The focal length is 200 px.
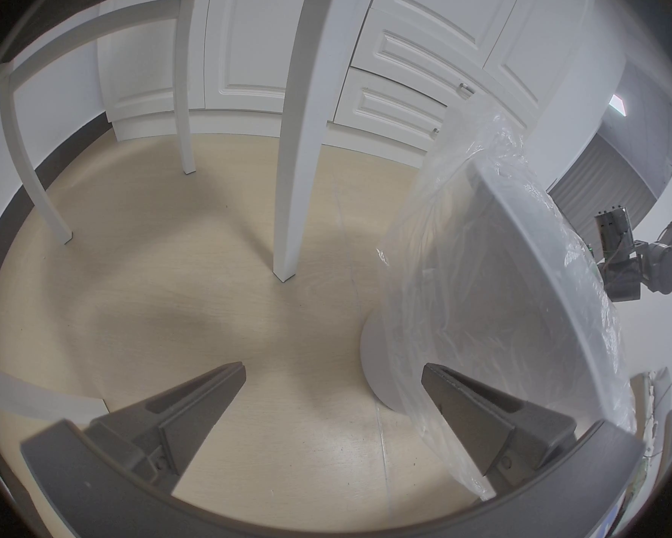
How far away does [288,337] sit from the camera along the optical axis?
9.64 inches

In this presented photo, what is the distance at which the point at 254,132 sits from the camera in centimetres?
52.7

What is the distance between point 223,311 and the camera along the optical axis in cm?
23.8

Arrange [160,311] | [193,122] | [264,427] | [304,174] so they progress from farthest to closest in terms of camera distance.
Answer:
[193,122], [160,311], [264,427], [304,174]

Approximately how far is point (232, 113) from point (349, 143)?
0.40m

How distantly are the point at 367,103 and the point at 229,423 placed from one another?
781mm

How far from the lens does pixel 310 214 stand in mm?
388

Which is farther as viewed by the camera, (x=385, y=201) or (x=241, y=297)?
(x=385, y=201)

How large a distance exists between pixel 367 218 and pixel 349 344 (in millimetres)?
281

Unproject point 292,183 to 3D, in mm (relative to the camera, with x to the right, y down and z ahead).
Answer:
(-36, -72, 155)

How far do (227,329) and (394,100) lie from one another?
0.72 metres

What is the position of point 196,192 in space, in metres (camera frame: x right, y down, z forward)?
(-0.293, -0.164, 0.342)

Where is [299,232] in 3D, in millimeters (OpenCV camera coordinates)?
(-42, -41, 219)

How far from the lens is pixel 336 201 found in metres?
0.43

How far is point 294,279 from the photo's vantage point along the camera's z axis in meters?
0.30

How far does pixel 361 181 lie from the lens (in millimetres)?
516

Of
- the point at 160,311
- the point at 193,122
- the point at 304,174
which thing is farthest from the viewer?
the point at 193,122

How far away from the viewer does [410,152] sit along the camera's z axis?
647 mm

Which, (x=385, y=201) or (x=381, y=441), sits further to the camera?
(x=385, y=201)

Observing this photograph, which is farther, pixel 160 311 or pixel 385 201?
pixel 385 201

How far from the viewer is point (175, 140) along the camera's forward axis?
43.5cm

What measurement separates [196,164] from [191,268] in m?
0.32

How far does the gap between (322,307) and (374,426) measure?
17.9 cm
